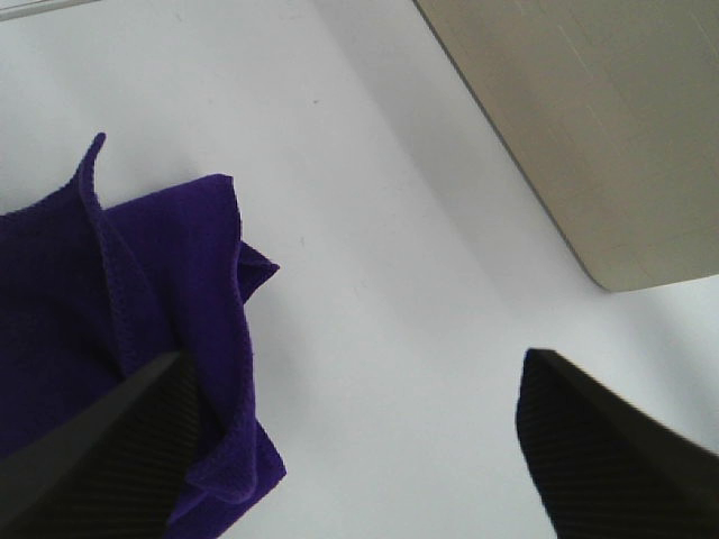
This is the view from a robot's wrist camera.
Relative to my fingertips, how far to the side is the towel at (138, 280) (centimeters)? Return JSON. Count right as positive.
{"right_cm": -8.6}
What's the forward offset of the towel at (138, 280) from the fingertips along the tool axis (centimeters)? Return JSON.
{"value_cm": 10.3}
